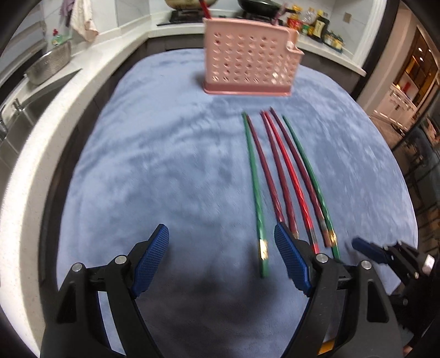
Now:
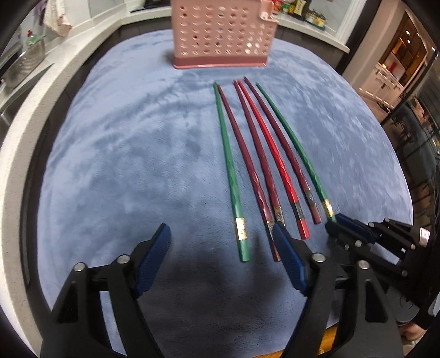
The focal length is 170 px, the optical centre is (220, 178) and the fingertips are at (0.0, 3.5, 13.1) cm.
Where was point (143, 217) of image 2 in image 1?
[177, 234]
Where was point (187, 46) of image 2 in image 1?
[218, 72]
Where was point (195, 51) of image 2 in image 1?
[225, 78]
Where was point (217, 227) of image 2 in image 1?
[244, 247]
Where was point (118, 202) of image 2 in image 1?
[154, 219]
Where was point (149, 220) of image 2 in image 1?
[182, 237]
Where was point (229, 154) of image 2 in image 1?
[256, 183]
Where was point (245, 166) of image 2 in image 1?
[270, 195]
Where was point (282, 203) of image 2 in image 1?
[299, 229]
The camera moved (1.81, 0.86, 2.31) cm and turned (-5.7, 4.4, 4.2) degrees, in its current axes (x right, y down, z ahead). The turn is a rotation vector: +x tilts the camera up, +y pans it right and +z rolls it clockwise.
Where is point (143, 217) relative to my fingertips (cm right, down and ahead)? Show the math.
Same point in image 1: (177, 234)
Lens distortion: too large to triangulate
Depth by eye ≈ 13.9 cm
Right of the camera ≈ -7.0 cm
Down from the camera ≈ 3.5 cm
From the fingertips = (right, down, depth) − fingertips = (-7.0, 3.5, 13.9) − (0.0, 3.5, 13.1) = (-7.0, 0.0, 0.8) cm
Between the fingers? no
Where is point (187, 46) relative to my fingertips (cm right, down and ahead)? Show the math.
Same point in image 1: (218, 72)
Lens distortion: too large to triangulate
Depth by eye ≈ 21.1 cm
Right of the camera ≈ -5.4 cm
Down from the camera ≈ -21.7 cm
From the fingertips = (right, down, depth) − fingertips = (-5.4, -21.7, 21.1) − (0.0, 3.5, 13.1) = (-5.4, -25.2, 8.0) cm
Between the fingers? no
